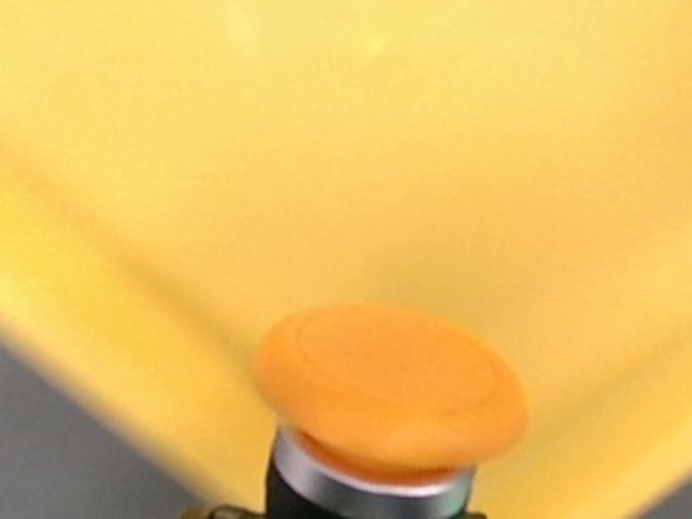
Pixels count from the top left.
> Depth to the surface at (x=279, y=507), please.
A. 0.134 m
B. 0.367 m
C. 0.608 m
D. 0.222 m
A
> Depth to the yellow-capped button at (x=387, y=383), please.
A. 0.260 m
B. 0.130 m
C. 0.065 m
B
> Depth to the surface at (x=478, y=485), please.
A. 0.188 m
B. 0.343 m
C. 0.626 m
B
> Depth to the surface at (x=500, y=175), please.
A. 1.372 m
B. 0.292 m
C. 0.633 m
B
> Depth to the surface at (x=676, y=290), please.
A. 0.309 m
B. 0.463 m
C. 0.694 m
A
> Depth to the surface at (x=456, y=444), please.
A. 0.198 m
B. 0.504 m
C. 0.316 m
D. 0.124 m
D
